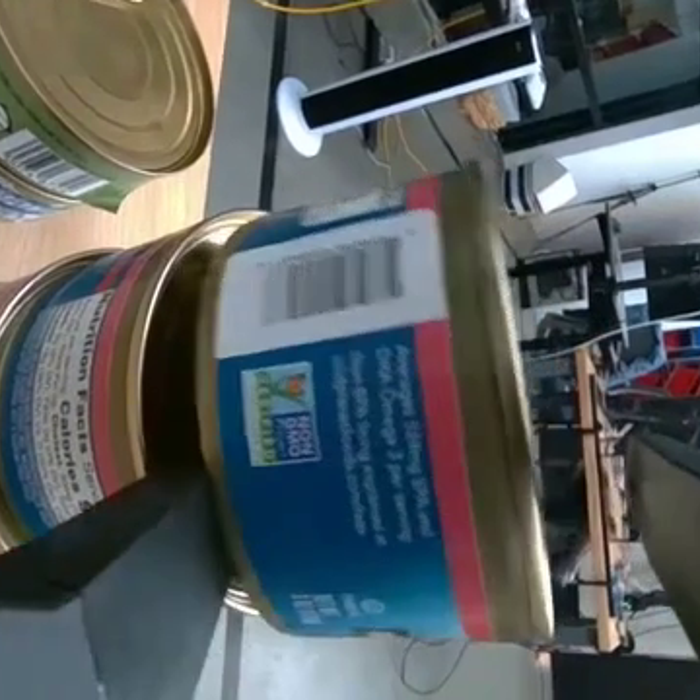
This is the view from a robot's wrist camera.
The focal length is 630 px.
(1) Is the lid near column 109, row 57 located right of the jaws in this frame?
Solution: No.
(2) up or down in the image to move the gripper away from the lid near column 109, row 57?
Solution: down
